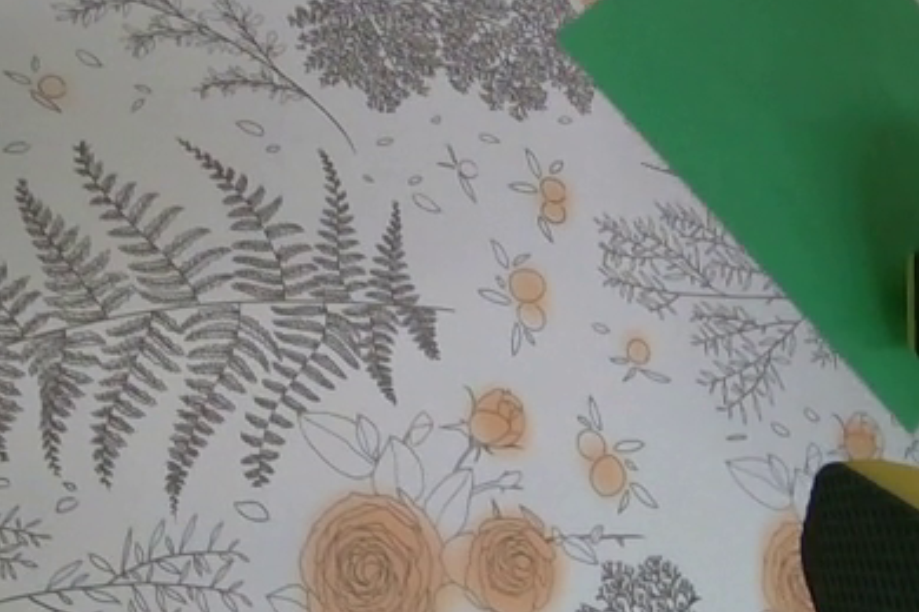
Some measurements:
* **the paper @ (804, 109) lateral side:** Right.
* **axial distance tip to the paper @ (804, 109):** 27 cm.
